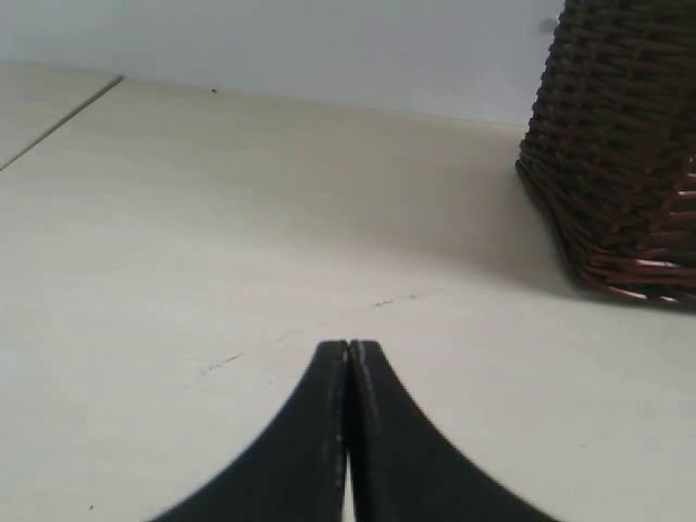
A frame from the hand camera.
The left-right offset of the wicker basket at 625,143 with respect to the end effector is 19 centimeters right.
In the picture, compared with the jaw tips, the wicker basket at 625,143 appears higher.
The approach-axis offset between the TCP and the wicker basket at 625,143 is 27 centimeters.
